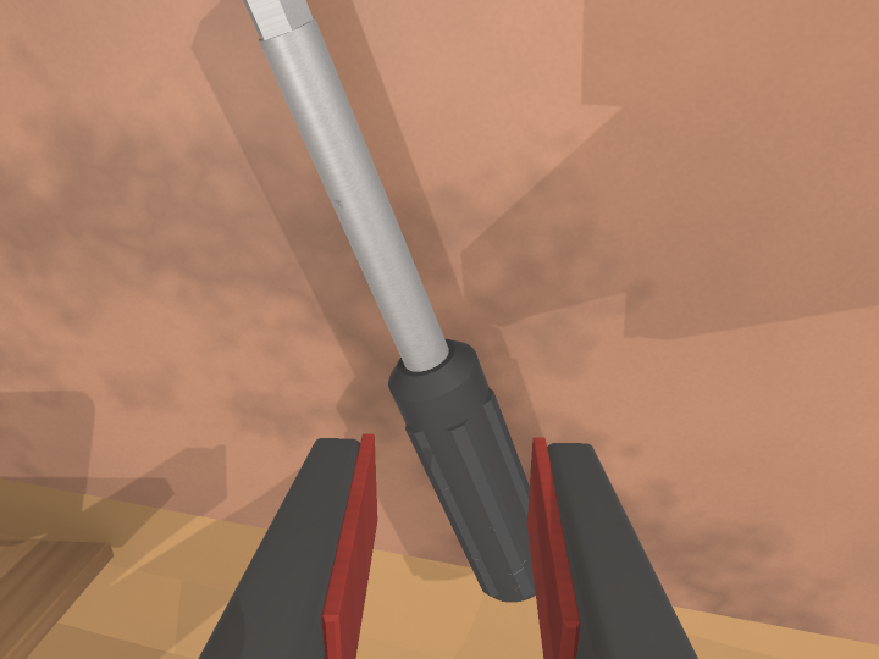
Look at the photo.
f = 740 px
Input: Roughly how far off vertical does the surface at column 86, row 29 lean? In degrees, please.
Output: 90
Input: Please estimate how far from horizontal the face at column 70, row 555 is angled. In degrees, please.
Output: 77
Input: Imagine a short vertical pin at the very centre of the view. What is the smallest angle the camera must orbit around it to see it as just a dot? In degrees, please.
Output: 36
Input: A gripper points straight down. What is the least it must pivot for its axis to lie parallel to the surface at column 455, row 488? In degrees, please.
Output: 80
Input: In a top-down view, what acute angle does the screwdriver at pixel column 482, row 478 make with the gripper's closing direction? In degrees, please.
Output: 71
